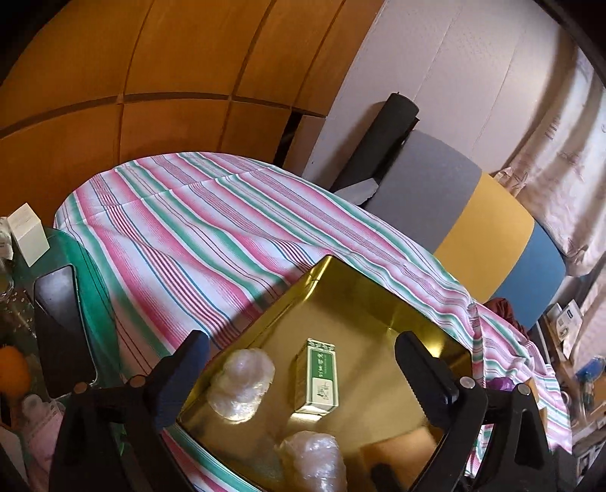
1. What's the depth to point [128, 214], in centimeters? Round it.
29
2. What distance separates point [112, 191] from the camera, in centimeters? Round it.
31
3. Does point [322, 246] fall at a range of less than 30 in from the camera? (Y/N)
Y
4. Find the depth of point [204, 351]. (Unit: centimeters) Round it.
10
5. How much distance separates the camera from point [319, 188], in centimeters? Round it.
56
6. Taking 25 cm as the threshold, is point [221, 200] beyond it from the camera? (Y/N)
Y
